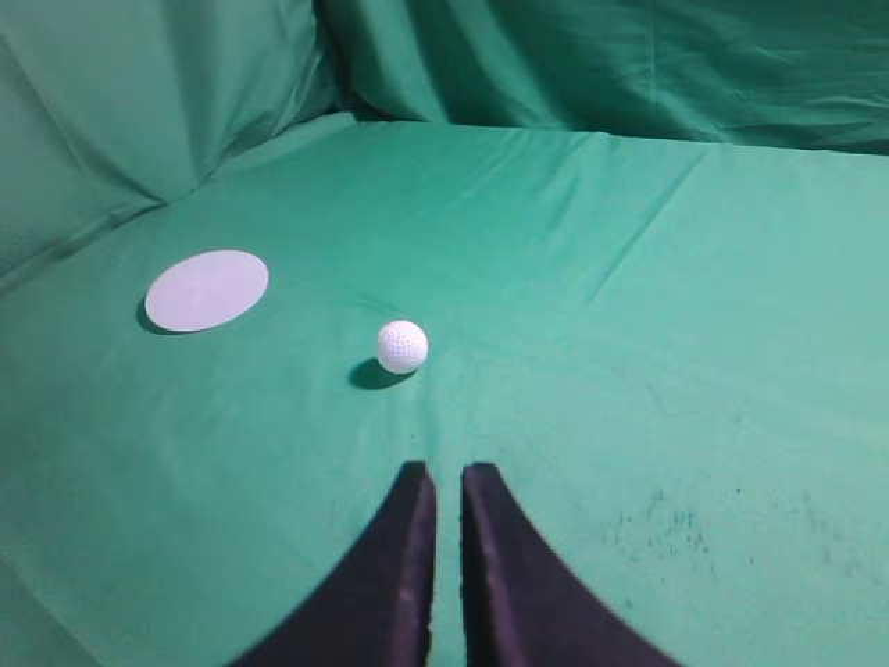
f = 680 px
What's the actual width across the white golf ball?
Around 37 mm

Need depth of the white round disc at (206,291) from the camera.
Around 681 mm

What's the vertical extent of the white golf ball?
Around 38 mm

